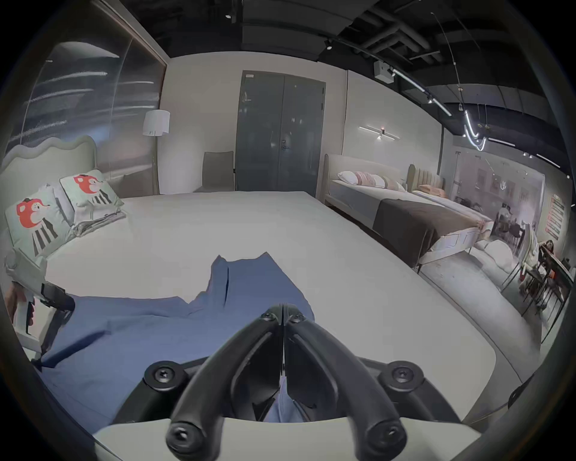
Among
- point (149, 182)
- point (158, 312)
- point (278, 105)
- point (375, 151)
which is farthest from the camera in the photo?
point (375, 151)

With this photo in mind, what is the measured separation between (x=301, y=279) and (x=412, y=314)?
0.272 metres

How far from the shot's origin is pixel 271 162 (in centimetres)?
265.0

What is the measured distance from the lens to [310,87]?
2213mm

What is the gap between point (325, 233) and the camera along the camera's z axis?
2.091 ft

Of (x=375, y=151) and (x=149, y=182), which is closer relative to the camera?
(x=149, y=182)

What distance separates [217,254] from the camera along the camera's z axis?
0.440m

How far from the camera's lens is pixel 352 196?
7.059ft

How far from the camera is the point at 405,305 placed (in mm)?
305

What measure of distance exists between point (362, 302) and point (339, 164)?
9.205 ft

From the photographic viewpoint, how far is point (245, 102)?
6.993ft

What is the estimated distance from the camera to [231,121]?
220.7cm

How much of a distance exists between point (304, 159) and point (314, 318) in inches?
112.18

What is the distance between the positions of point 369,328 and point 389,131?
3966mm

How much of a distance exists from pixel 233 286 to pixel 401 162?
14.035 feet

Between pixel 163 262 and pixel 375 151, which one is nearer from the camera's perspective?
pixel 163 262

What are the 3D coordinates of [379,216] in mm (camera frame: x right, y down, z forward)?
(959, -156, 1616)

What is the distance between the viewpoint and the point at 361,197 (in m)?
1.954

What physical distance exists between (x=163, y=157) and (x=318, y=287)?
9.923ft

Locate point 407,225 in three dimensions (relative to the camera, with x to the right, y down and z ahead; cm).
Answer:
(104.2, -5.2, 125.6)

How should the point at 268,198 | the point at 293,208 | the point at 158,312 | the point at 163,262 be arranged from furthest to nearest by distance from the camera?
the point at 268,198
the point at 293,208
the point at 163,262
the point at 158,312

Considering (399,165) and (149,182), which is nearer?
(149,182)

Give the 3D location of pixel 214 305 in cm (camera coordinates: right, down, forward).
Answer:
(-13.5, 13.6, 27.7)
